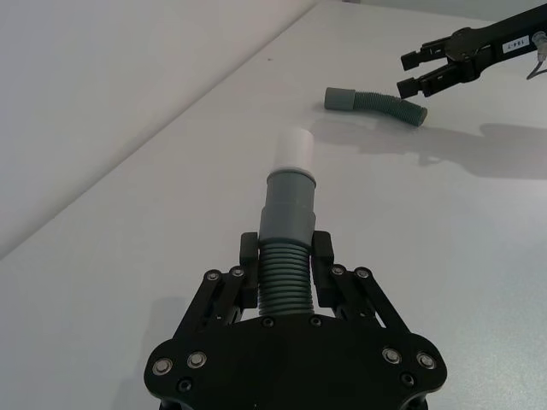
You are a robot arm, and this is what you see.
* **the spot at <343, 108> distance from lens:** 465 mm
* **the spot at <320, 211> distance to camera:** 336 mm
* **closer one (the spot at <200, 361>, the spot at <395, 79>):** the spot at <200, 361>
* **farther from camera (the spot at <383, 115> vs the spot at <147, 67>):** the spot at <383, 115>
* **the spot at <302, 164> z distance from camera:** 183 mm
